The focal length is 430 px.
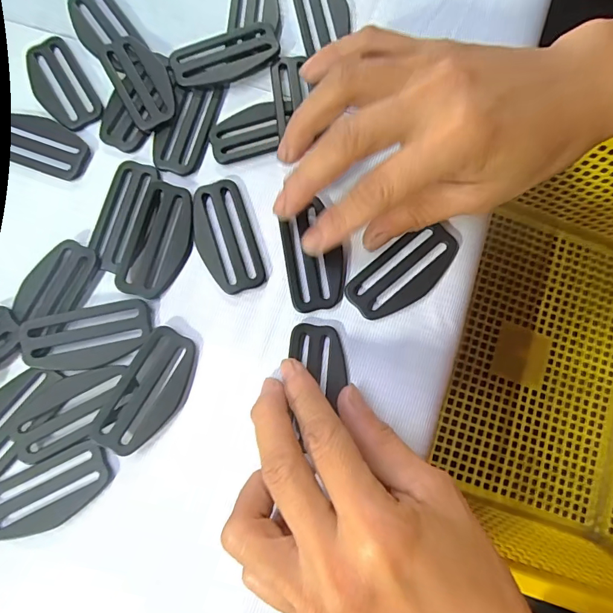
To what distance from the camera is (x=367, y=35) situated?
7.53 inches

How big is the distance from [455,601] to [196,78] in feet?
0.857

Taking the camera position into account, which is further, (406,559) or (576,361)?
(576,361)

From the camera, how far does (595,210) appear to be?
363mm

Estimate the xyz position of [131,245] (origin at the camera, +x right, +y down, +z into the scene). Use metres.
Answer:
(-0.088, -0.031, 0.218)

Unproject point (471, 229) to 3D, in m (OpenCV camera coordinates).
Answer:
(0.082, -0.038, 0.214)

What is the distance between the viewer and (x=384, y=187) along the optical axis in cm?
17.6

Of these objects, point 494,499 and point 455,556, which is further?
point 494,499

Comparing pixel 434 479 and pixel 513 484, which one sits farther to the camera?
pixel 513 484

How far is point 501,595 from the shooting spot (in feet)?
0.500

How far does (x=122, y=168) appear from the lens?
0.743 feet

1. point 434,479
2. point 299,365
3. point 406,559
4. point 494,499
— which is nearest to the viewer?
point 406,559

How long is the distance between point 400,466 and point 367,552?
0.042 m

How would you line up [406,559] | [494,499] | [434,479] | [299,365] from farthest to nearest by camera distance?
[494,499]
[299,365]
[434,479]
[406,559]

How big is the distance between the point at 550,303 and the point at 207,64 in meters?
0.331

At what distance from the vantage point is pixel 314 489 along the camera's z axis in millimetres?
160

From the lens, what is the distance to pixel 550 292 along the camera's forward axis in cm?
38.1

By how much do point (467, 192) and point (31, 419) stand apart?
0.730 ft

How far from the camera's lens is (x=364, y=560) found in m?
0.141

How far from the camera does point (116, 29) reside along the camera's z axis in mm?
242

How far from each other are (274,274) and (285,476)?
97 millimetres

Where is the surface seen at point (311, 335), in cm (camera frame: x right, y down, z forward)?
(0.2, 1.4, 20.7)

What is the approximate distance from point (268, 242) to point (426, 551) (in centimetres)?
14.9
